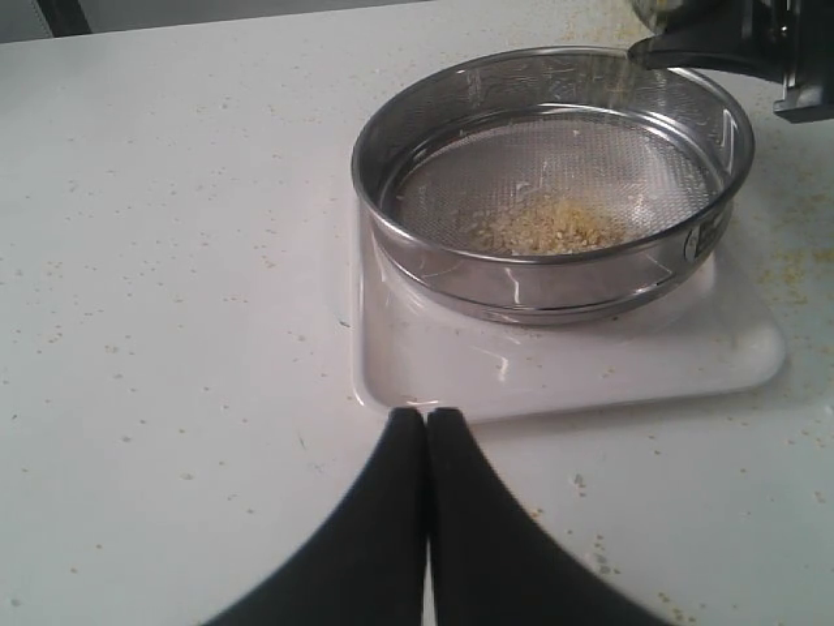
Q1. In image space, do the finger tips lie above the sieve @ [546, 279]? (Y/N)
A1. N.

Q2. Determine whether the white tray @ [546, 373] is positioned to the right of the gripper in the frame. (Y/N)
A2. Y.

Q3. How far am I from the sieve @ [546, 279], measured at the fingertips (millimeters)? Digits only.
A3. 173

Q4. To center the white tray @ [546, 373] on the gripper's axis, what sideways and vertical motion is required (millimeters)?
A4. right 59; down 71

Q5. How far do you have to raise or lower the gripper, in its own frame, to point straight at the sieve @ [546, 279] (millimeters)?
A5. down 25

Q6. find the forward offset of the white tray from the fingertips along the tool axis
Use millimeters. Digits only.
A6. 163

